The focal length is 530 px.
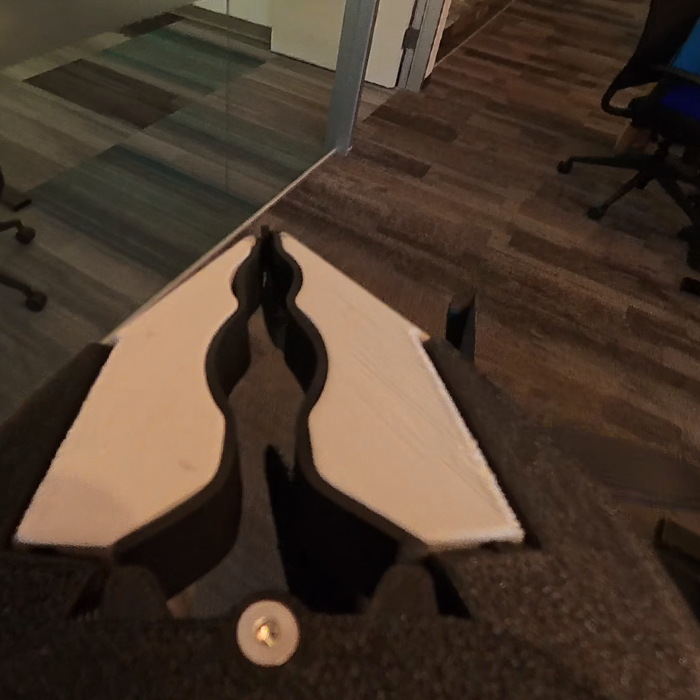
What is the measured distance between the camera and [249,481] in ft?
4.854

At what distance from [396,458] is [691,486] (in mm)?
955

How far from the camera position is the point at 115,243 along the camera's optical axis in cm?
197.8

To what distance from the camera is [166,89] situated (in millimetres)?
2860

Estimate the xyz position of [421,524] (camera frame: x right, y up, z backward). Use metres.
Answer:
(0.008, -0.021, -0.070)

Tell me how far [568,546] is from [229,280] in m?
0.073

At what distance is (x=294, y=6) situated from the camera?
10.216 ft

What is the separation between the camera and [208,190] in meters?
2.296

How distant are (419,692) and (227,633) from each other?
1.8cm

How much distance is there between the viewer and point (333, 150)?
2657mm

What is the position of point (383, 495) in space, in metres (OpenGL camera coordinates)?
(0.003, -0.018, -0.073)

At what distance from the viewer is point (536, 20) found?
4.516m

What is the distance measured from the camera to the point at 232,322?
3.88 inches

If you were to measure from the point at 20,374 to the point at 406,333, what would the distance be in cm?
177.3

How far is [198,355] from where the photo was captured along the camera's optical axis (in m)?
0.089

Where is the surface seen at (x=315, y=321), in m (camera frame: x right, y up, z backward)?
(-0.007, 0.006, -0.100)
